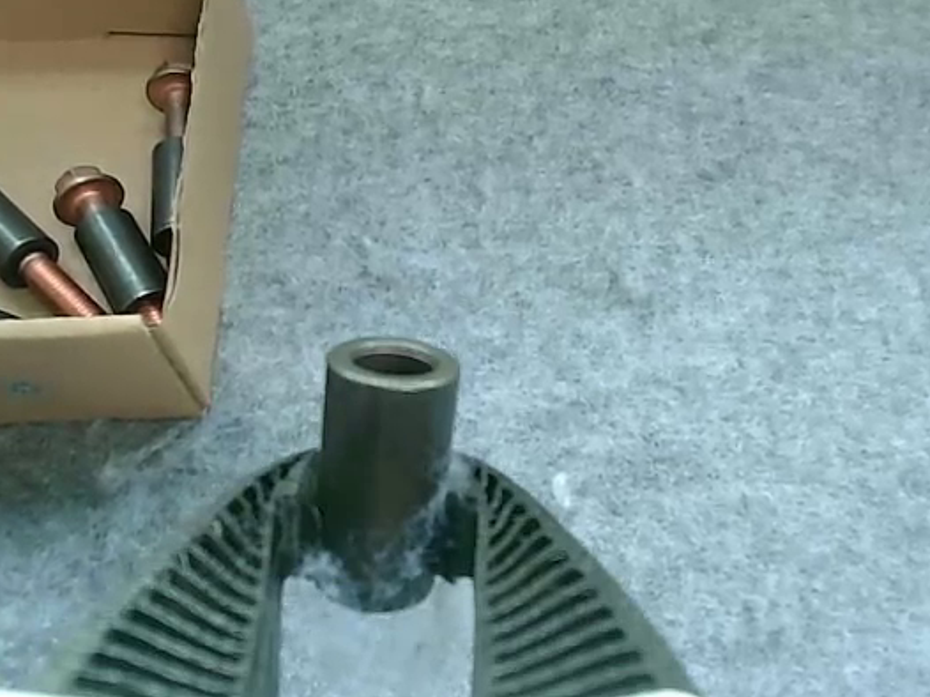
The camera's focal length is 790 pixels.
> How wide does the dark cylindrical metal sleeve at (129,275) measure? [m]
0.016 meters
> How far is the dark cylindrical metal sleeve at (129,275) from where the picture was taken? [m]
0.220 meters
